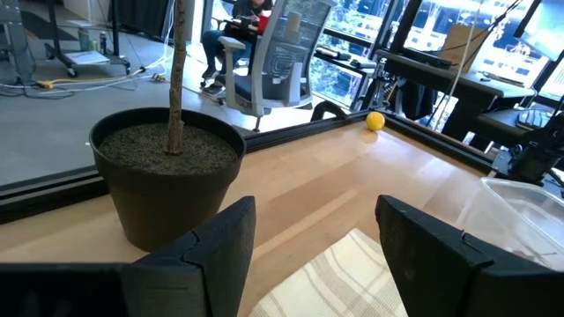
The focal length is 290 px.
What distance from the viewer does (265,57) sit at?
4.972ft

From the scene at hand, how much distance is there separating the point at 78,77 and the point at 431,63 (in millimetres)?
2988

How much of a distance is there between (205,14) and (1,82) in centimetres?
216.0

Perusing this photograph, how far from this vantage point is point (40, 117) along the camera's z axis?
198.4 centimetres

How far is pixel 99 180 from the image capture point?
0.957 feet

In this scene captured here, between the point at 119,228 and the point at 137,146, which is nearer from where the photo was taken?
the point at 137,146

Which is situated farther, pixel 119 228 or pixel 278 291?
pixel 119 228

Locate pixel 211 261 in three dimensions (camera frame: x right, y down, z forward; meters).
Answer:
(-0.016, 0.023, 0.064)

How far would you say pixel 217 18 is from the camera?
333.4cm

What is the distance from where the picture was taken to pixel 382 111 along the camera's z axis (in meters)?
0.797

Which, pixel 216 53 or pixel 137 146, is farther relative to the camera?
pixel 216 53

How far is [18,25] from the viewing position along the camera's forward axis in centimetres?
222.9

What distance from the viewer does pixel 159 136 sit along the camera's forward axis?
0.797ft

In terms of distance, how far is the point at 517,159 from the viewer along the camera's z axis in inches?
24.20

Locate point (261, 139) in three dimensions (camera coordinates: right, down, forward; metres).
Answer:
(-0.038, -0.036, 0.468)

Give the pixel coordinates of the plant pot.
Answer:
[167,172]

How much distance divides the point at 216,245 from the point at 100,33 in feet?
12.931

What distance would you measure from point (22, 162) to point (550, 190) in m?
2.233
